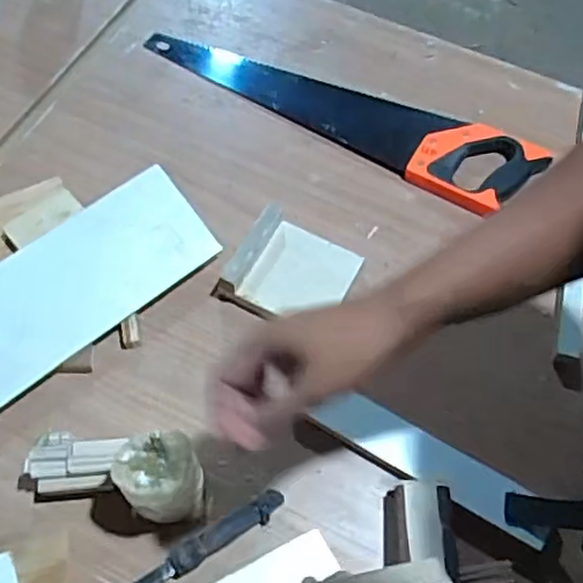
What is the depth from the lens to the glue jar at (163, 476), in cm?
55.4
